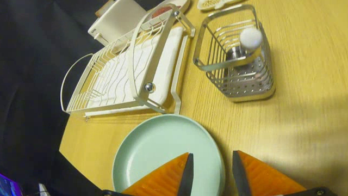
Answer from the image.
Straight-line distance, the plate near [156, 146] to the white box near [116, 19]: 516 mm.
Of the white box near [116, 19] and the point at [180, 178], the more distant from the viewpoint is the white box near [116, 19].
The depth of the plate near [156, 146] is 276 mm.
Of the point at [121, 59] and the point at [311, 59], the shallower in depth is the point at [311, 59].
Measured from the camera, the point at [274, 76] is 209 mm away.
The point at [182, 89] sits 319 mm from the camera.
